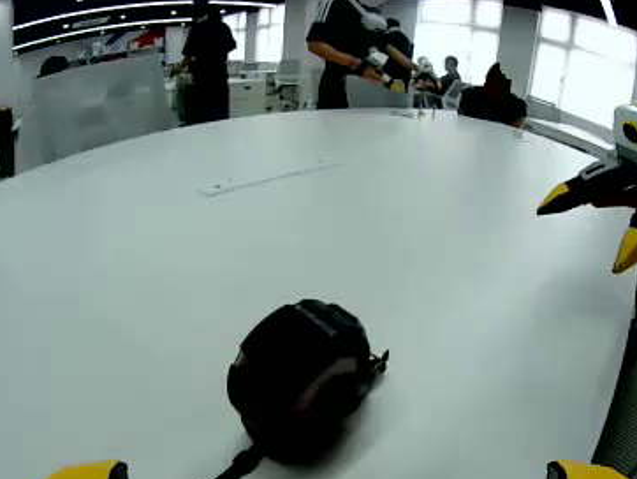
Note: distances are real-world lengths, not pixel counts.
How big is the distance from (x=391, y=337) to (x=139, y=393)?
208 millimetres

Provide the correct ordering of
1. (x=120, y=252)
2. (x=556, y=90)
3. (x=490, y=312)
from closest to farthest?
(x=490, y=312) < (x=120, y=252) < (x=556, y=90)

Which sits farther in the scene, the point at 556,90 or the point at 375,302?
the point at 556,90

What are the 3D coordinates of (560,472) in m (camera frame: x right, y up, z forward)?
(0.069, -0.065, 0.074)

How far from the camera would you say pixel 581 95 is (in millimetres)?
4203

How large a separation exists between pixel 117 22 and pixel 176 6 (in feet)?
3.73

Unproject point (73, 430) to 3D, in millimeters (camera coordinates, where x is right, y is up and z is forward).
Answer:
(-179, -124, 196)

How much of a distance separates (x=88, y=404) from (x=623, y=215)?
1.04 metres

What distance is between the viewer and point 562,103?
175.42 inches

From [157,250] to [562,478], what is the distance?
0.43 m

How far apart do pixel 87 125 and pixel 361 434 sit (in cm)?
112.8

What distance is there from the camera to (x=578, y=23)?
3.85m

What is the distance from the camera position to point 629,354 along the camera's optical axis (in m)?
0.30

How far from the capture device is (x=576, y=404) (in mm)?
227

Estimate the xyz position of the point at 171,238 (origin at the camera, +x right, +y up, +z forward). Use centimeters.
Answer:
(-18.4, 0.6, 44.3)

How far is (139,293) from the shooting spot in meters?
0.34

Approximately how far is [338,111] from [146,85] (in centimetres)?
73.3

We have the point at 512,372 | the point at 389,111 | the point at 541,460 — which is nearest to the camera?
the point at 541,460

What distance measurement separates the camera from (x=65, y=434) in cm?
19.2

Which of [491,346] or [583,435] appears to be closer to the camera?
[583,435]

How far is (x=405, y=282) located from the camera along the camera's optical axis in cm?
37.5

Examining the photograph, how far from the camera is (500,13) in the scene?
181.20 inches
